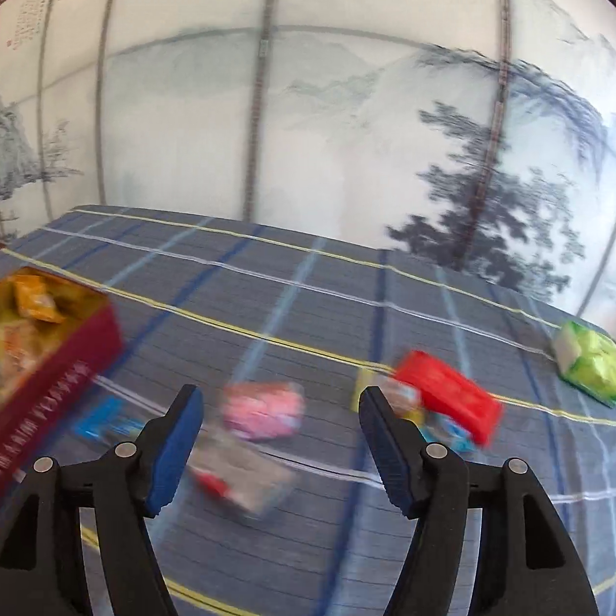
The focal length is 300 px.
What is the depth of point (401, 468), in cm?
6.8
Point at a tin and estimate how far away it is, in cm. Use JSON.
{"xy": [33, 400], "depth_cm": 14.7}
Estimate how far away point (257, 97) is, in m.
0.520
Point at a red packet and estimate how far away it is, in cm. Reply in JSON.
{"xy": [449, 396], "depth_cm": 21.8}
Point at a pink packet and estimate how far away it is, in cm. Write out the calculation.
Position in the image: (263, 411)
Edges: (220, 411), (303, 411)
Size in the image = 303 - 220 = 83 px
Actual size ≈ 5.3 cm
Depth = focal length * actual size / size in the image = 300 * 5.3 / 83 = 19.2 cm
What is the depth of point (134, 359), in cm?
23.8
